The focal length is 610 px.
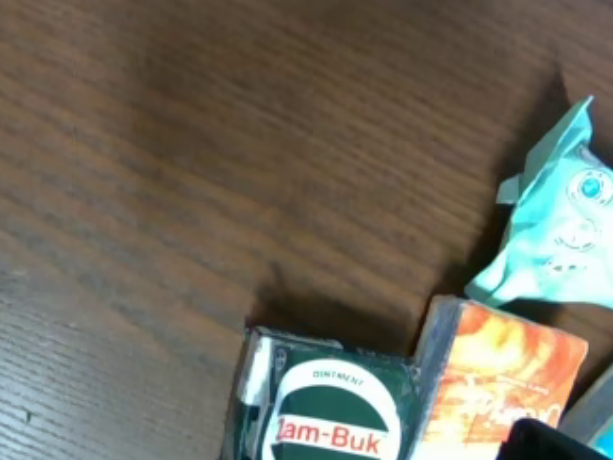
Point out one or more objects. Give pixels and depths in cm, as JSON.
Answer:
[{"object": "green Zam-Buk box", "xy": [331, 438], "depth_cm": 21.8}, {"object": "orange packet", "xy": [504, 400], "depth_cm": 23.6}]

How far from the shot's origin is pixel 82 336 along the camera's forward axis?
223 mm

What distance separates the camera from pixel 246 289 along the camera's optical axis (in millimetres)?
239

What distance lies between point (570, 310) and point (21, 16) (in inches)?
9.77

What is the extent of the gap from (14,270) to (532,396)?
0.197m

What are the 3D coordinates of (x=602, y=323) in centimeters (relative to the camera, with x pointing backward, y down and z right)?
(-27.8, 3.9, 12.1)

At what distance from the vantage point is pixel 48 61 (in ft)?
0.713

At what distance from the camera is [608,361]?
0.279 meters

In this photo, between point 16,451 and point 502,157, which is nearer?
point 16,451

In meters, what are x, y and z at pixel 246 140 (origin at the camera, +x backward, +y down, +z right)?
(-0.238, -0.035, -0.024)

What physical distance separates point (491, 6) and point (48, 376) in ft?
0.747

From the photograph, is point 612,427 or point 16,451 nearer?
point 16,451

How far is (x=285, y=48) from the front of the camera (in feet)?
0.790

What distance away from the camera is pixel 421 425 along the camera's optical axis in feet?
0.753

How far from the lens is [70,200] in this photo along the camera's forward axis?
0.725 ft

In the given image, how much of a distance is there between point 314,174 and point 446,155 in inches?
2.14

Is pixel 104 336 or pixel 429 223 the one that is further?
pixel 429 223

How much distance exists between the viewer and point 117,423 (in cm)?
22.8
